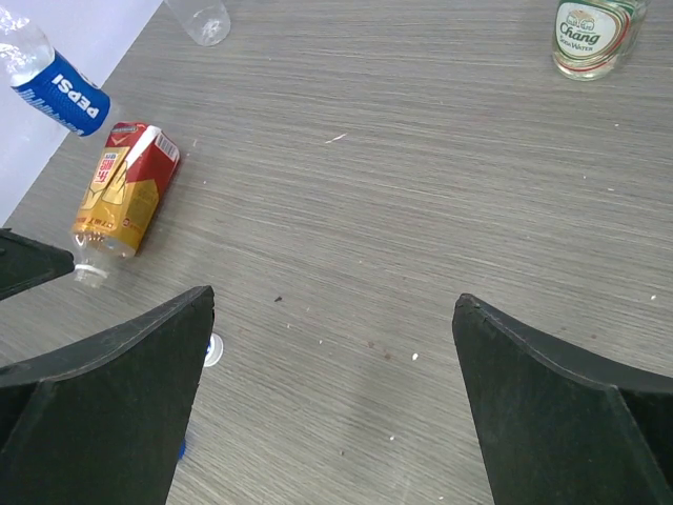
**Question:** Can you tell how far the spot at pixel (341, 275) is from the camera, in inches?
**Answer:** 14.5 inches

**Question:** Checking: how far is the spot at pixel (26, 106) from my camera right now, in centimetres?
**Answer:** 59.7 centimetres

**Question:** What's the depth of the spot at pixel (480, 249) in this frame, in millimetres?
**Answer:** 339 millimetres

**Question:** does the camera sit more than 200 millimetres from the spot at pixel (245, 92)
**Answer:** Yes

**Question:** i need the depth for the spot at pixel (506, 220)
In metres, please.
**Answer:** 0.342 metres

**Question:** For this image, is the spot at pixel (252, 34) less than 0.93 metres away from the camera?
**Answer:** Yes

